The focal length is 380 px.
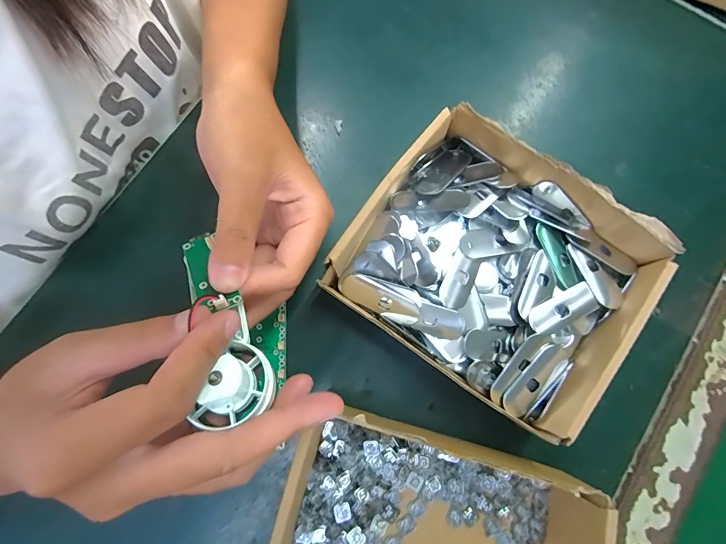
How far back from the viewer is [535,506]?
0.237m

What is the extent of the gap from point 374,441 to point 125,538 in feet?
0.574

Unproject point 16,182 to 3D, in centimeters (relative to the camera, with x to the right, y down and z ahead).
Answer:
(-18.9, -4.9, 20.5)

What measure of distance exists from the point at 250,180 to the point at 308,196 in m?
0.032

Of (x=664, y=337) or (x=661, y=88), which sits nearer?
(x=664, y=337)

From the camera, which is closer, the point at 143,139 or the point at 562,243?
the point at 562,243

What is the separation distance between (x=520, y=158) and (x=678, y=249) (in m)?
0.103

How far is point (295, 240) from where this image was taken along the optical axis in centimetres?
19.1

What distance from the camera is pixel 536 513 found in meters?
0.236

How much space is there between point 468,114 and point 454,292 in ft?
0.373

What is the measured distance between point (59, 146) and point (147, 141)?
2.87 inches

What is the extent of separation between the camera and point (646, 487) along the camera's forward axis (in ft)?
0.796

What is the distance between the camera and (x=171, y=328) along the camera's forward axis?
0.155m

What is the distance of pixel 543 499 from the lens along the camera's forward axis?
23.8cm

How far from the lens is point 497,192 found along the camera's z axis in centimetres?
24.7

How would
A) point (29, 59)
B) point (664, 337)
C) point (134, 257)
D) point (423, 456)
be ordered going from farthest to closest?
point (134, 257)
point (664, 337)
point (423, 456)
point (29, 59)

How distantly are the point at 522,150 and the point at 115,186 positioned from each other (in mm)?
282

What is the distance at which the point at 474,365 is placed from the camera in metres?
0.226

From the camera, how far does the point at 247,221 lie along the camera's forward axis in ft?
0.570

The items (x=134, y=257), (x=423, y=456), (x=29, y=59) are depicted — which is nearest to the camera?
(x=29, y=59)

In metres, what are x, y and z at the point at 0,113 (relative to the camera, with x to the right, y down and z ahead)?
(-0.182, -0.080, 0.189)

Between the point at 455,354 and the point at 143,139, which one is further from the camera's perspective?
the point at 143,139

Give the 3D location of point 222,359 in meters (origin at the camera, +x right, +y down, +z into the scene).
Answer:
(-0.059, 0.036, 0.157)
